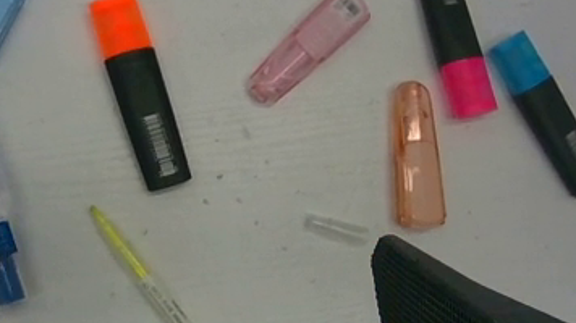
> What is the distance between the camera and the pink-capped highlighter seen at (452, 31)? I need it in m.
Depth: 0.366 metres.
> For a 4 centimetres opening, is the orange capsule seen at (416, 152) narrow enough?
yes
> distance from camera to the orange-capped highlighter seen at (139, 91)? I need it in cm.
32.5 centimetres.
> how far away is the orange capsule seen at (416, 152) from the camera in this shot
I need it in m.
I'd estimate 0.353 metres.
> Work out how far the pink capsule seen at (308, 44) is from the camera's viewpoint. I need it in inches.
The camera is 13.8 inches from the pink capsule seen at (308, 44).
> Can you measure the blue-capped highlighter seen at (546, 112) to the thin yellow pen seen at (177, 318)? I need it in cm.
They're about 24.7 centimetres apart.
